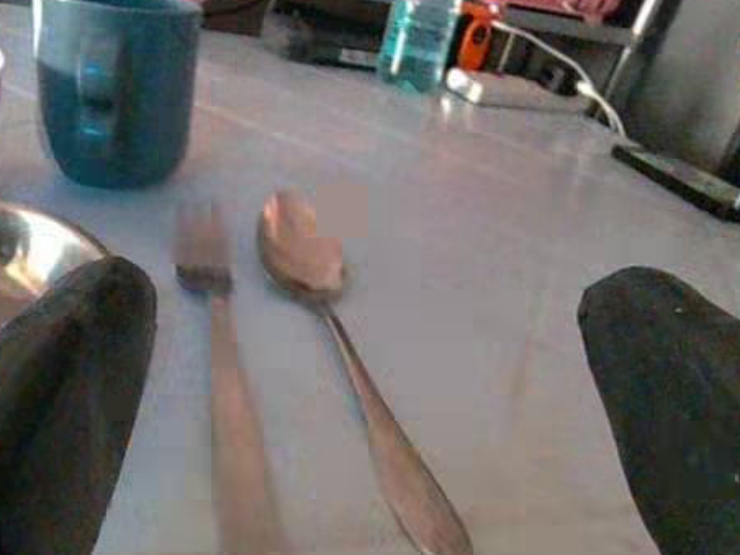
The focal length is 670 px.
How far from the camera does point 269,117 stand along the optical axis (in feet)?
1.680

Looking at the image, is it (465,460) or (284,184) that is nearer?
(465,460)

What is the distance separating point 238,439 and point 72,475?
0.147 metres

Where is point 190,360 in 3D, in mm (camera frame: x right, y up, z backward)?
(-66, -30, -239)

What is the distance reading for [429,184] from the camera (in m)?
0.467

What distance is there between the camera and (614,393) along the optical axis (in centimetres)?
9.4

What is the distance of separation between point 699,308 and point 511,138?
56.6 centimetres

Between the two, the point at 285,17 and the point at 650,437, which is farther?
the point at 285,17

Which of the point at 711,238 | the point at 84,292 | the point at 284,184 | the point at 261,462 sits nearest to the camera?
the point at 84,292

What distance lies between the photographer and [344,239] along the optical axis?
353 millimetres

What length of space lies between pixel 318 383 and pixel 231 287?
0.225 feet

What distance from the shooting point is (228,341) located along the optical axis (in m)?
0.254

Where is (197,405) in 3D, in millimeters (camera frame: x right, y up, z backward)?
(-59, -43, -221)

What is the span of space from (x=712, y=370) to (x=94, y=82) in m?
0.290

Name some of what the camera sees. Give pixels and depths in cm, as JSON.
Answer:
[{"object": "fork", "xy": [226, 413], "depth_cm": 22.1}, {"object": "phone", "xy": [701, 184], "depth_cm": 60.1}, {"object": "spoon", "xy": [349, 364], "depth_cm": 25.8}, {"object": "teal mug", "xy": [115, 82], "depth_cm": 29.4}]

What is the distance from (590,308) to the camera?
0.334ft

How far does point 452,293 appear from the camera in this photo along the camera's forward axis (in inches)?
13.00

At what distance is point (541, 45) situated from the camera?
2.697 ft
